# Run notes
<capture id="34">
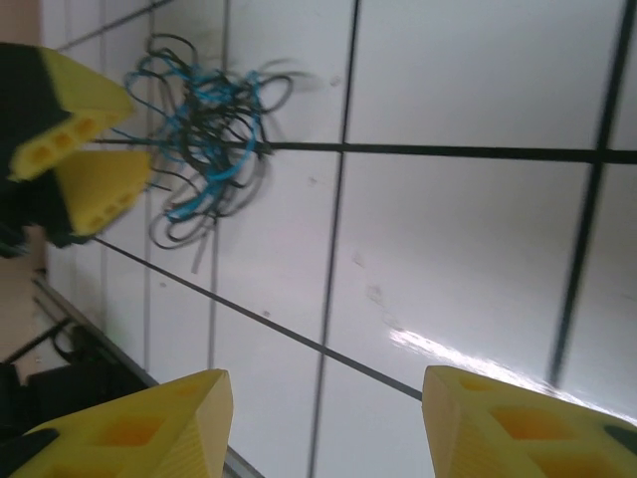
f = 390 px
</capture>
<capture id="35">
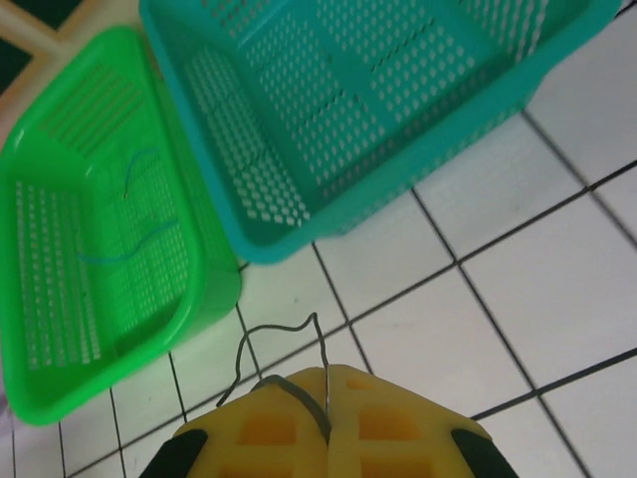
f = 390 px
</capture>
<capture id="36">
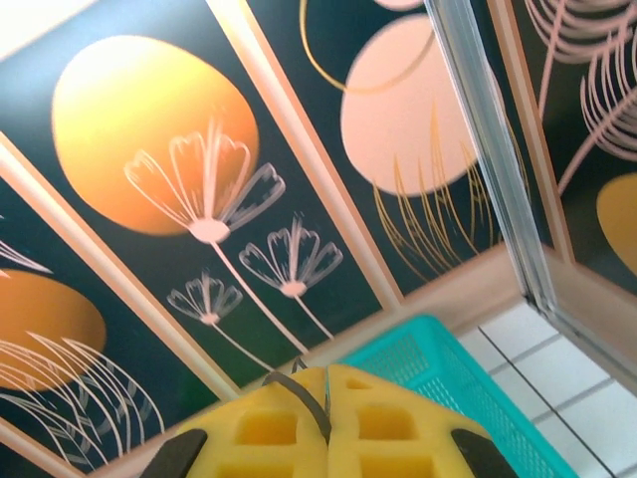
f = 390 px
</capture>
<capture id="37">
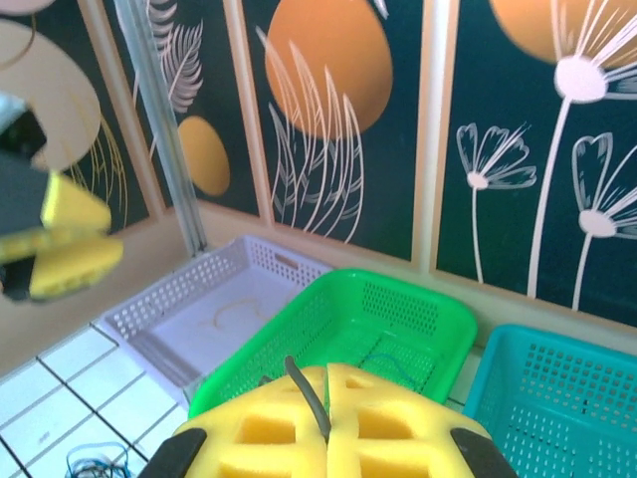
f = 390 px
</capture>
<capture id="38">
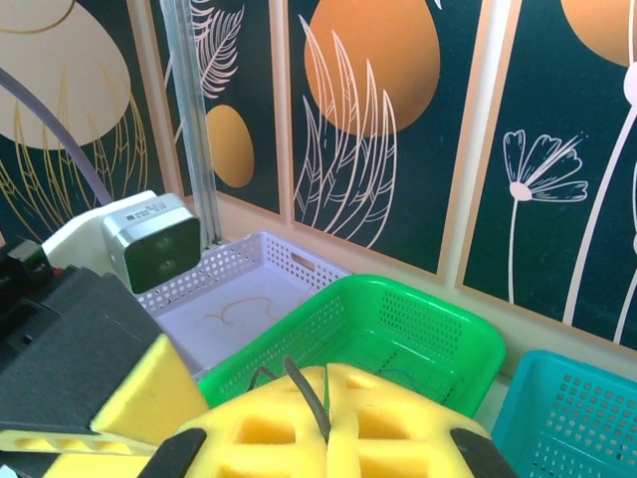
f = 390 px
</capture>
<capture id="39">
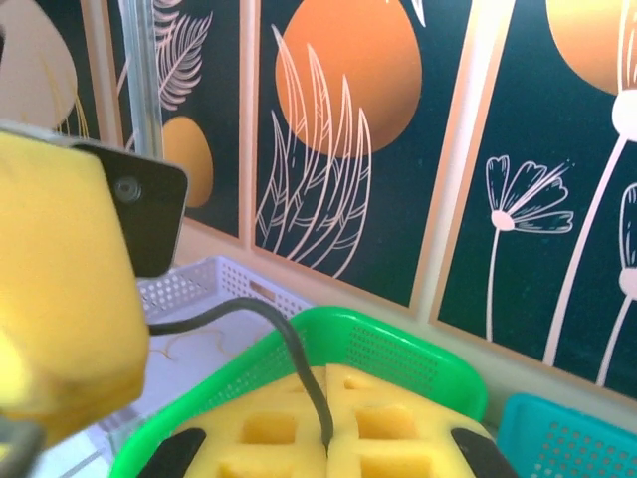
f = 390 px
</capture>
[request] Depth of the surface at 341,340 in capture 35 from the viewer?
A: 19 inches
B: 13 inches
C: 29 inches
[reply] B
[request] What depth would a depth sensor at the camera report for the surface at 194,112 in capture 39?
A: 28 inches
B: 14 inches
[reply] A
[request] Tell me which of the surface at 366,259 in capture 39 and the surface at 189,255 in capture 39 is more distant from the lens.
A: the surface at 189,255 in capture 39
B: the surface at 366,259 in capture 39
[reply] A
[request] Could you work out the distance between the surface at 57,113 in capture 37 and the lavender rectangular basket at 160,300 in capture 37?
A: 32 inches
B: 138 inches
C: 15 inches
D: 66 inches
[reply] C
